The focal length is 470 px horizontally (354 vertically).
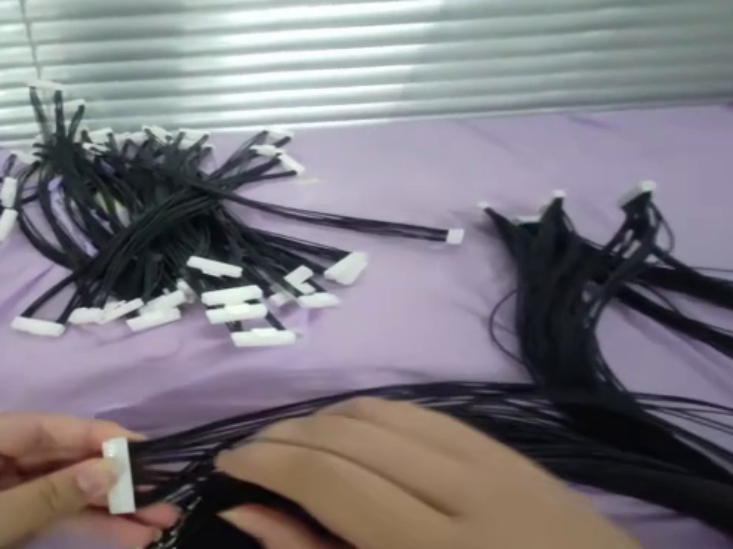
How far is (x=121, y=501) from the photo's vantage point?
0.13 metres

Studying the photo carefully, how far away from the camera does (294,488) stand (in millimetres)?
123

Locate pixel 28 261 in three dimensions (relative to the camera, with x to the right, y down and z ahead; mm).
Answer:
(-221, -18, 274)

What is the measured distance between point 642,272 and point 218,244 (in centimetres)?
25.9

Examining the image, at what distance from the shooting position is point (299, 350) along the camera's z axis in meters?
0.27

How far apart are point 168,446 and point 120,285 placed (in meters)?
0.16

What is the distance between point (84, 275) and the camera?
10.45 inches

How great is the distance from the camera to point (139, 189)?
1.212 ft

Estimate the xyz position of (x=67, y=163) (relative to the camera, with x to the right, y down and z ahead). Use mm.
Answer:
(-247, -140, 368)

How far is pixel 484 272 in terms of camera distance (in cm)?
37.6

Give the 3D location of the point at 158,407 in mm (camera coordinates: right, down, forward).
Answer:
(-88, 83, 202)

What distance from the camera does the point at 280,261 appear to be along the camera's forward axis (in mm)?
321

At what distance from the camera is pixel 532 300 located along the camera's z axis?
1.152ft

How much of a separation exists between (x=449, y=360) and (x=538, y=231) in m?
0.16

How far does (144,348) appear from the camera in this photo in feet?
0.80
